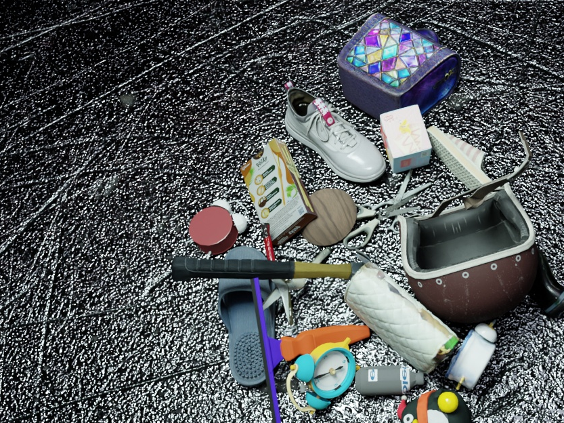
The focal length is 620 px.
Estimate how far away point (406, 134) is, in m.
1.170
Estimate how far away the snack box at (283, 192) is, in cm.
119.8
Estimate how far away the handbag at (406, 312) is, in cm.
100.5
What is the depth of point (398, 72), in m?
1.235
